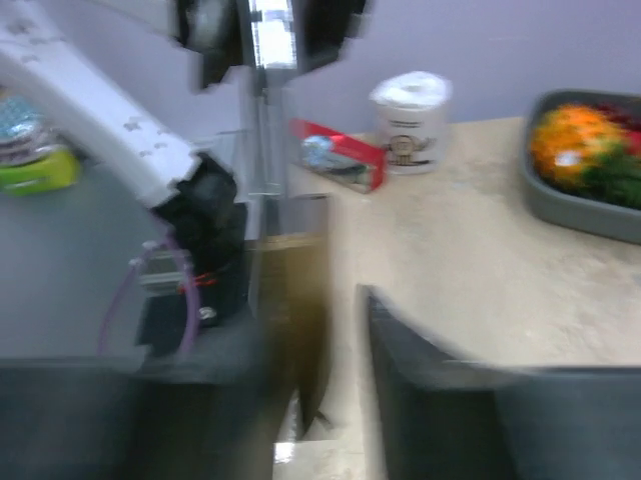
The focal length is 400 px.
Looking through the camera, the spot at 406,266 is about 48.9 centimeters away.
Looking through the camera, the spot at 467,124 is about 66.3 centimeters away.
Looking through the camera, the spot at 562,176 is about 49.4 centimeters away.
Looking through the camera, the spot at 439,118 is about 53.3 centimeters away.
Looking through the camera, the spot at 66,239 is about 57.5 centimeters away.
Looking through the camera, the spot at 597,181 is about 47.2 centimeters away.
